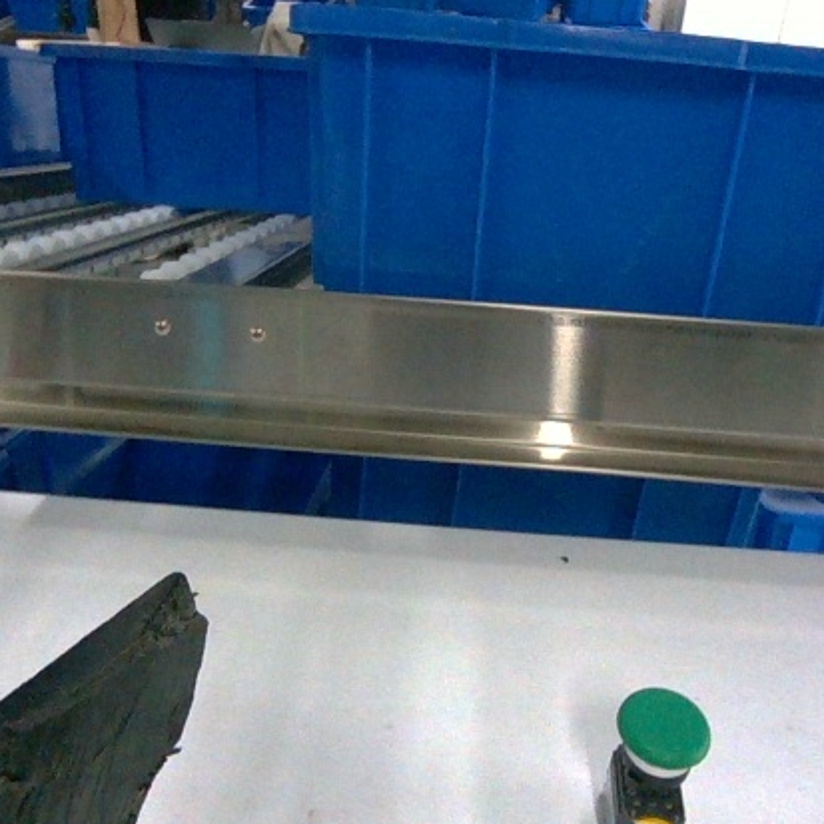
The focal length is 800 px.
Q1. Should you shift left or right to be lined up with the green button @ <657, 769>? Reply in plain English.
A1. Right, as far as I can tell.

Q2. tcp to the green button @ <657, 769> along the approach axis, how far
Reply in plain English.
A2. Approximately 13.0 cm.

